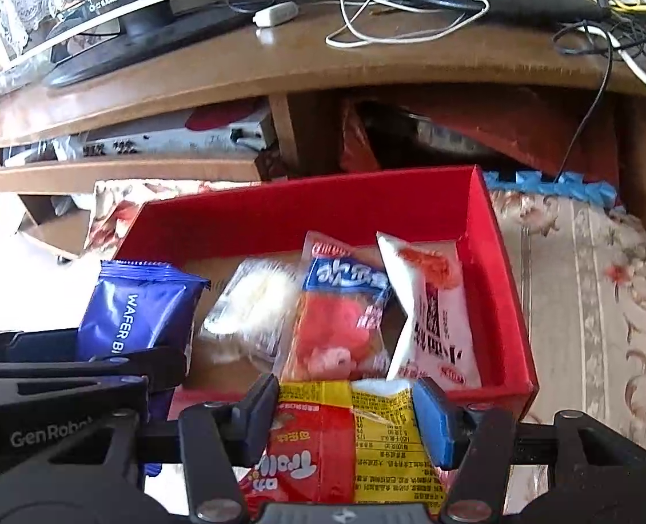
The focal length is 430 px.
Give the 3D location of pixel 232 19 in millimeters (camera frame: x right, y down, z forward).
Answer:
(-135, -355, 542)

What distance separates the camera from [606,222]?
1.016 feet

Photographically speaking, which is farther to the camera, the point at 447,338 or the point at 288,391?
the point at 447,338

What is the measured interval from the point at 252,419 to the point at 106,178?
1.680 feet

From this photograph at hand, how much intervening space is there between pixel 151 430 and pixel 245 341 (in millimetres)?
182

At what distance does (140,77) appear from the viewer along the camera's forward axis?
47.1 cm

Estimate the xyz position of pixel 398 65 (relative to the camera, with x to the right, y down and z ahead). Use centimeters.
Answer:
(6.0, -16.3, 32.2)

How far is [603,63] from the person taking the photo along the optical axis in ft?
0.91

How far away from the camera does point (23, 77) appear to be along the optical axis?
800mm

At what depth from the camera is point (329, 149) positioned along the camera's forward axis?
0.47 meters

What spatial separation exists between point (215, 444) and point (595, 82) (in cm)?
37.2

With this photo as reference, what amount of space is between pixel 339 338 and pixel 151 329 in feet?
0.37

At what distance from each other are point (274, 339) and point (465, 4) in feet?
1.26

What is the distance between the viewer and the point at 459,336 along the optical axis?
25.8 cm

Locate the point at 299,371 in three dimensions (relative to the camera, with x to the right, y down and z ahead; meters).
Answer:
(-0.014, 0.064, 0.242)

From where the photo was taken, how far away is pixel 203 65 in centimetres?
43.0

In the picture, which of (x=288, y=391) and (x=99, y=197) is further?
(x=99, y=197)

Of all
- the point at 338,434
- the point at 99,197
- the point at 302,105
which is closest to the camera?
the point at 338,434

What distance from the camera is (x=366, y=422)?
12.0cm

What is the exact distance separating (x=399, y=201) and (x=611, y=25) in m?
0.31

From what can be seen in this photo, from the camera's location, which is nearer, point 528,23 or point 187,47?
point 528,23

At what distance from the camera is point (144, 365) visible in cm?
14.9

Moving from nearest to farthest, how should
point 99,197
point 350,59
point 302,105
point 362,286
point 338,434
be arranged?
point 338,434 < point 362,286 < point 350,59 < point 302,105 < point 99,197
